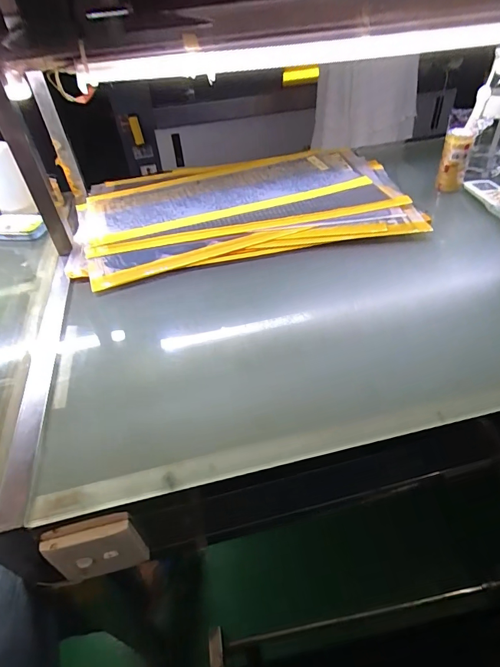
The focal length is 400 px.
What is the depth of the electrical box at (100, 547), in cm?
41.9
